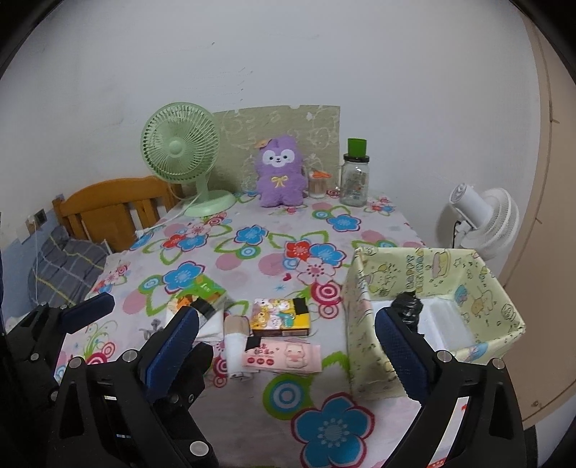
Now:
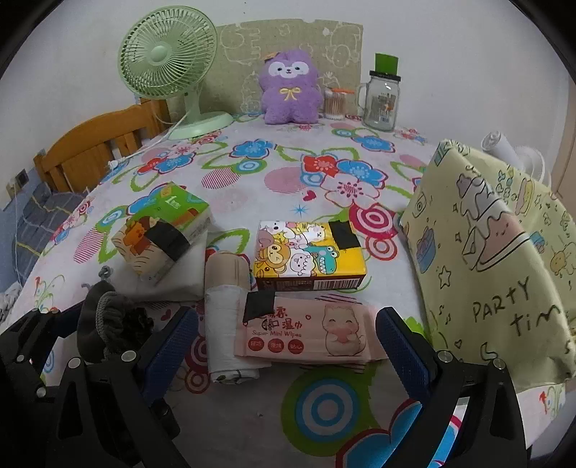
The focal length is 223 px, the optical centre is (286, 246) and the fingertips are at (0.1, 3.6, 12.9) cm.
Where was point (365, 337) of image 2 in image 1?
[308, 360]
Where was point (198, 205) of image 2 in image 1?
[220, 290]
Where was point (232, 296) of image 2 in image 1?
[239, 339]
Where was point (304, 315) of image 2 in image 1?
[275, 348]
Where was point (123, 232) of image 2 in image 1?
[175, 302]
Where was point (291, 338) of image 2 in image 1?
[268, 358]
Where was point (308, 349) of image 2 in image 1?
[276, 363]
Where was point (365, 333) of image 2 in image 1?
[308, 358]
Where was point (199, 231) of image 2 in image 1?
[221, 303]
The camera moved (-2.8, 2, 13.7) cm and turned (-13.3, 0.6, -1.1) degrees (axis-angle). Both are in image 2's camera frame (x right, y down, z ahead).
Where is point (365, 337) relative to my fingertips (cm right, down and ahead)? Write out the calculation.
Match in image 1: (308, 360)
Lens distortion: too large to triangulate
Depth by eye ~ 12.2 cm
Right of the camera ~ 4.9 cm
Down from the camera ~ 5.5 cm
Offset = (right, down, depth) - fingertips = (4.9, 5.5, 12.2) - (0.1, 3.6, 12.9) = (4.8, 1.9, -0.7) cm
Between the fingers? maybe
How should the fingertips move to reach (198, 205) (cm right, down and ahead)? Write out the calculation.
Match in image 1: (220, 290)
Lens distortion: too large to triangulate
Depth by eye ~ 14.8 cm
Right of the camera ~ -6.3 cm
Down from the camera ~ -3.0 cm
Offset = (right, down, depth) - fingertips = (-6.3, -3.0, 14.8) - (0.1, 3.6, 12.9) = (-6.4, -6.6, 1.9) cm
Between the fingers? no
